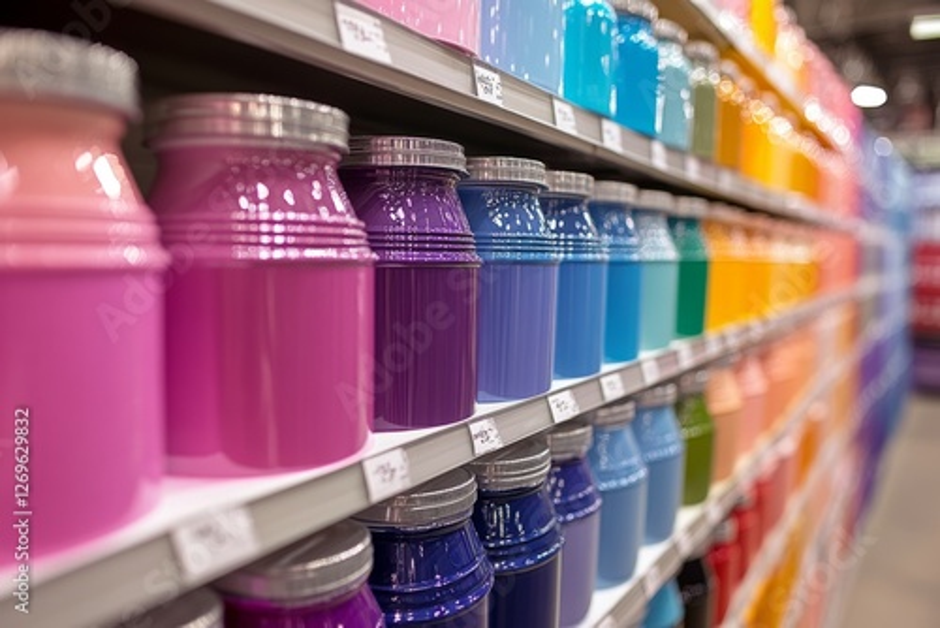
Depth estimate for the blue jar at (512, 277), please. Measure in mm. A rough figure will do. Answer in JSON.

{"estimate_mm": 758}

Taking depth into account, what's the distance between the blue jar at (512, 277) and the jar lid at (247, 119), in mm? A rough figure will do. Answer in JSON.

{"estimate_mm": 257}

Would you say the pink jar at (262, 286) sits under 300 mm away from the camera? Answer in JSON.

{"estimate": false}

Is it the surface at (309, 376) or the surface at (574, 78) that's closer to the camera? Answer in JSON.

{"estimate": "surface at (309, 376)"}

